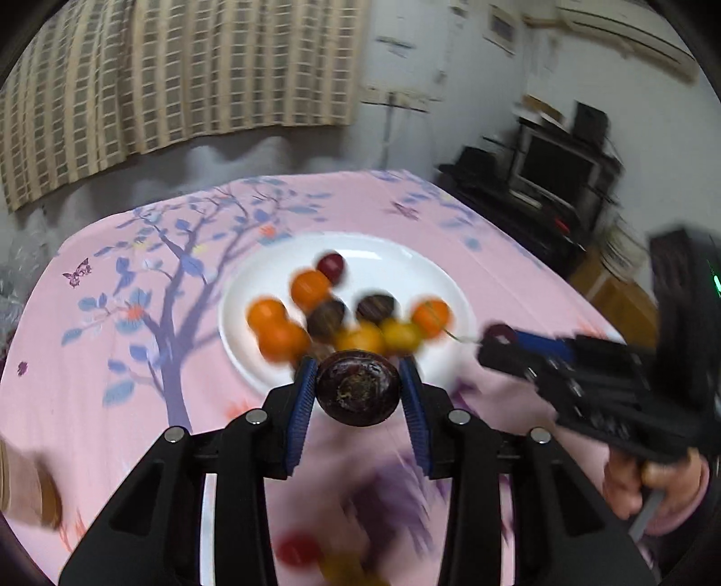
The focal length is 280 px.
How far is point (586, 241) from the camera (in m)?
0.783
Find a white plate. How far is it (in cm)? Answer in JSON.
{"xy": [253, 361], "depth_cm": 22.1}
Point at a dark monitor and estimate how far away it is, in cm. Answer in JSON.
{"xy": [557, 169], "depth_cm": 102.0}
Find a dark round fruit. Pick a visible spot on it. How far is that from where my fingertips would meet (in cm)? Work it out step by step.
Where the fingertips would meet: at (356, 369), depth ≈ 13.1 cm
Dark round fruit: at (358, 389), depth ≈ 11.3 cm
Ahead = object depth - fingertip depth = 11.3 - 13.1 = -1.8 cm
Right of the fingertips ≈ 0.1 cm
Down from the fingertips ≈ 0.4 cm
Distance = sqrt(ahead^2 + right^2 + down^2) = sqrt((-1.8)^2 + 0.1^2 + 0.4^2) = 1.8 cm
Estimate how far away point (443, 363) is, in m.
0.248
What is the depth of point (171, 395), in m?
0.197
